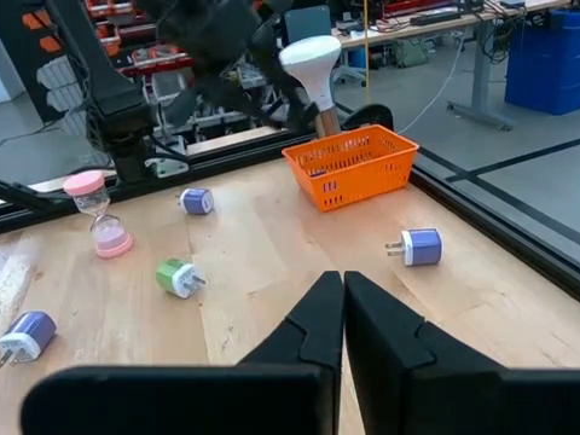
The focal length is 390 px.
Pixel x=453, y=21 or pixel x=237, y=288, farther from camera? Tell me briefly.

Pixel x=453, y=21 is further.

What is the depth value of pixel x=556, y=28? Tell me briefly.

About 2.42 m from the camera.

Quick sanity check: pixel x=425, y=152 more than 2 m out from the camera? True or false?

True.

Tell me the distance from the viewpoint to pixel x=447, y=210. Tell me briefly.

Estimated at 0.46 m.

Is pixel x=421, y=122 or pixel x=471, y=19 the nearer one? Tell me briefly.

That would be pixel x=471, y=19.

Between pixel x=425, y=152 and pixel x=237, y=288, how far is it? Tell me briefly.

Around 2.35 m, point to point.

